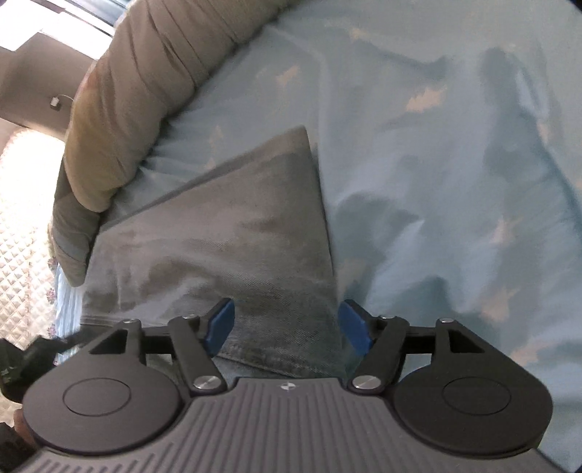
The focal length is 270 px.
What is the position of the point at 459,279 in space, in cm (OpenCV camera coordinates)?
(12.6, 3.0, 17.0)

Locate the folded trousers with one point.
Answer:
(226, 247)

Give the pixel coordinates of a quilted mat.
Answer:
(22,226)

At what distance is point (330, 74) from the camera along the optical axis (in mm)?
288

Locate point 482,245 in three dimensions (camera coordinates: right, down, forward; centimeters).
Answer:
(14.5, 0.6, 16.4)

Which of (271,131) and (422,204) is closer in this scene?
(422,204)

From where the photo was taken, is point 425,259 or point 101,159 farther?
point 101,159

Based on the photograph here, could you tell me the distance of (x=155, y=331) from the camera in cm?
8.0

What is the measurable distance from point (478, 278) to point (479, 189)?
2.78 inches

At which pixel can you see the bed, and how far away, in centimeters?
(254, 91), 36.2 centimeters

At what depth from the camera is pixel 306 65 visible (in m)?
0.317

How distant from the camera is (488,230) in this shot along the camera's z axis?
0.164m

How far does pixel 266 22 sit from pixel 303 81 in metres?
0.199

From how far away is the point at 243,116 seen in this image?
361 mm

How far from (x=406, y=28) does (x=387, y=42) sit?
3.9cm

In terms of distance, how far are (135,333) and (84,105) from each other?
0.522 m

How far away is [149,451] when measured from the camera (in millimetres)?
34

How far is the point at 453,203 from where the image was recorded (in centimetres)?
18.5

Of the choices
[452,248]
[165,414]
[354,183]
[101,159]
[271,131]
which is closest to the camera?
[165,414]

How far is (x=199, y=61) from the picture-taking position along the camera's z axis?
1.256 ft
